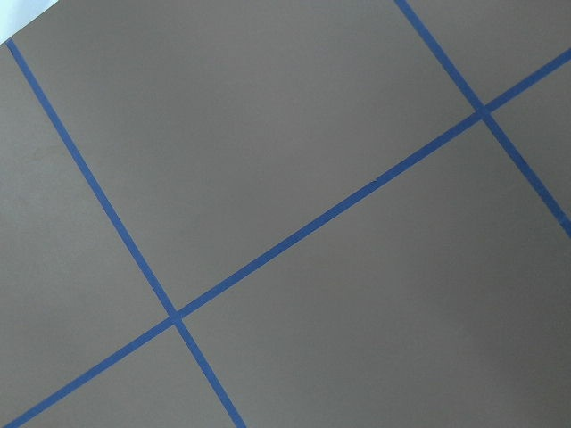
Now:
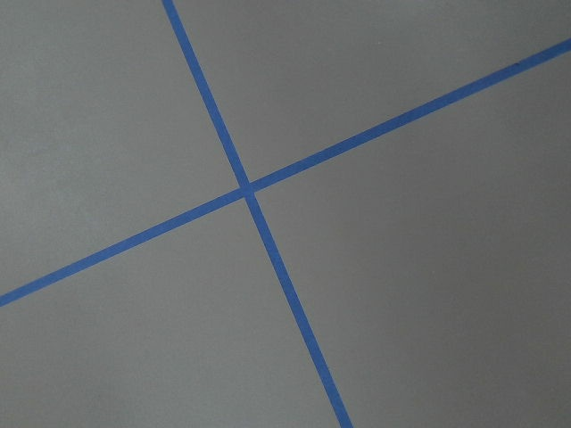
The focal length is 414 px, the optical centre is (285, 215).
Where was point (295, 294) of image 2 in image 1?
[229, 399]
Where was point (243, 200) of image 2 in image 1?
[173, 327]
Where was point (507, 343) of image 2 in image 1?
[405, 413]
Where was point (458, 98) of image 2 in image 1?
[333, 216]
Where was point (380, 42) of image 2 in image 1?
[263, 177]
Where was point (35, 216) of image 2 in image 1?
[4, 365]
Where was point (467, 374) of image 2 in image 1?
out of view
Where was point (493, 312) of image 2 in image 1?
[390, 389]
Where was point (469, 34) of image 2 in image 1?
[334, 160]
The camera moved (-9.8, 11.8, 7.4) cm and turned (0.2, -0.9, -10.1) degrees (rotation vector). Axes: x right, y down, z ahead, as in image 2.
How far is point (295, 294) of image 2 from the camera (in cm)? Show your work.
Match in image 1: (229, 399)
Lens distortion: small
Without the rotation = (229, 399) rotated by (-0.2, 0.9, 10.1) degrees = (204, 388)
Disparity in y = 388 − 294 = 94 px
Pixels from centre = 388 − 215 = 173 px
Depth = (focal length × move down − pixels from centre × move ahead) ÷ disparity = (414 × 11.8 − 173 × 7.4) ÷ 94 = (4885.2 − 1280.2) ÷ 94 = 3605 ÷ 94 = 38.4 cm
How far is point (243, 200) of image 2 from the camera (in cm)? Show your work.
Match in image 1: (173, 327)
Lens distortion: small
Without the rotation = (173, 327) rotated by (-0.2, 0.9, 10.1) degrees = (162, 307)
Disparity in y = 307 − 200 = 107 px
Pixels from centre = 307 − 215 = 92 px
Depth = (focal length × move down − pixels from centre × move ahead) ÷ disparity = (414 × 11.8 − 92 × 7.4) ÷ 107 = (4885.2 − 680.8) ÷ 107 = 4204.4 ÷ 107 = 39.3 cm
